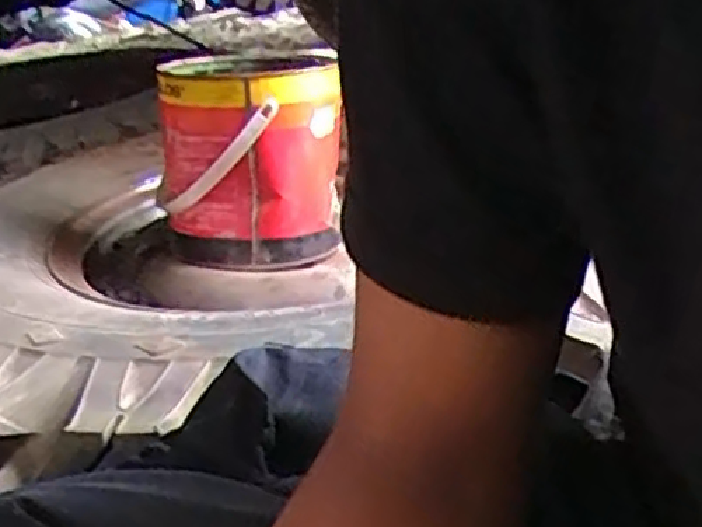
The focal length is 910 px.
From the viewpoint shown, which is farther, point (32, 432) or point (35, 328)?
point (35, 328)

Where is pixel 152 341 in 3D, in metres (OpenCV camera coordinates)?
(-0.119, 0.046, 0.542)

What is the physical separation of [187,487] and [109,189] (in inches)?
23.71

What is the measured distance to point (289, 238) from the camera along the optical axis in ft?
2.440

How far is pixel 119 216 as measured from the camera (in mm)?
902

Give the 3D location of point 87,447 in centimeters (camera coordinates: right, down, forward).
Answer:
(-13.9, 9.7, 47.7)

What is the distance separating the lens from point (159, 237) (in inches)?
33.78

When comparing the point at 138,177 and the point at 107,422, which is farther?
the point at 138,177

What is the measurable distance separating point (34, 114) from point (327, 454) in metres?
0.900

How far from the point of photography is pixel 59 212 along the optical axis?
863mm

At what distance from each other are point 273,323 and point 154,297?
0.248 meters

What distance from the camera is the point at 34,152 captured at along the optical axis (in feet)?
3.422

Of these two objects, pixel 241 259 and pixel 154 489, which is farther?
pixel 241 259

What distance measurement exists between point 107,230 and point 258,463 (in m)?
0.526

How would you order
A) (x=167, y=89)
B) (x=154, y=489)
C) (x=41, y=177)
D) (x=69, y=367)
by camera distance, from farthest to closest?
(x=41, y=177) > (x=167, y=89) > (x=69, y=367) > (x=154, y=489)

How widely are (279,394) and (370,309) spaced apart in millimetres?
117

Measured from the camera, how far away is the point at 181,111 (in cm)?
71.7

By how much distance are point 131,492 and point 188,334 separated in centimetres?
17.6

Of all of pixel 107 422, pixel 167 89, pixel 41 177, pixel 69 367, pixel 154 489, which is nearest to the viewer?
pixel 154 489

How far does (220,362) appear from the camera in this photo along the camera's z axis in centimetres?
52.3

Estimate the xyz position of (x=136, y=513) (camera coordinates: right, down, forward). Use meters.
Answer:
(-0.087, 0.101, 0.368)

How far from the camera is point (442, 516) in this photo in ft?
1.007

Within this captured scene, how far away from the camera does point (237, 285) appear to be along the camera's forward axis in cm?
72.2
